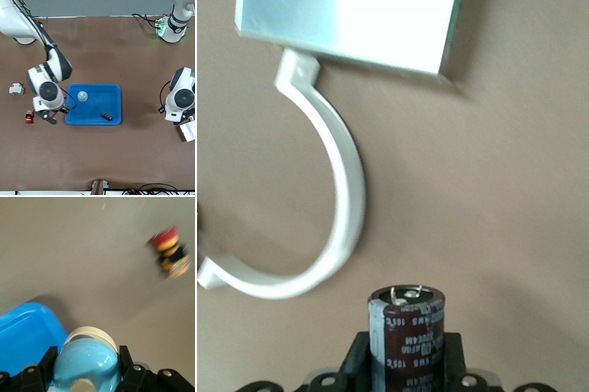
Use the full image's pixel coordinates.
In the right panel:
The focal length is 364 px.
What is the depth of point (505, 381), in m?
0.252
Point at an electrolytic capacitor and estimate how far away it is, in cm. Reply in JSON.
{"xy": [406, 338], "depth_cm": 13.0}
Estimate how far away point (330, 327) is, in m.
0.288
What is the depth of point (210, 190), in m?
0.294
